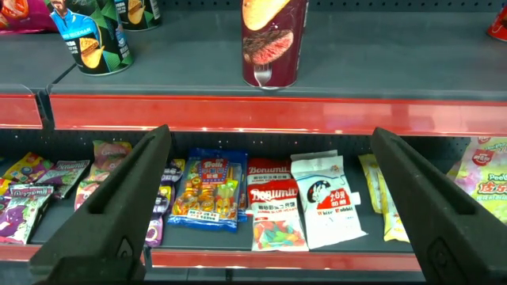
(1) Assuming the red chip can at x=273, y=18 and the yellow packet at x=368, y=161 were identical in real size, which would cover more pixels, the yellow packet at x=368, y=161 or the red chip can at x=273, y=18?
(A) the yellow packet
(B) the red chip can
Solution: (B) the red chip can
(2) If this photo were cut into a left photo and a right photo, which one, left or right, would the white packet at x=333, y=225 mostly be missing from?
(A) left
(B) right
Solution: (A) left
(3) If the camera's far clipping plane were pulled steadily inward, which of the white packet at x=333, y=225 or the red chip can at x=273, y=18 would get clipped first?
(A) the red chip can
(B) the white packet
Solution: (B) the white packet
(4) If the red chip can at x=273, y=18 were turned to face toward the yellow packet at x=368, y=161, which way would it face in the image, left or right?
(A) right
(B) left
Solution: (A) right
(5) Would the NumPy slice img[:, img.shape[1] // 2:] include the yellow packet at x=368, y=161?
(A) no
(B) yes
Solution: (B) yes
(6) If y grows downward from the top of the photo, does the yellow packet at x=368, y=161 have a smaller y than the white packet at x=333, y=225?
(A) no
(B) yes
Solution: (B) yes
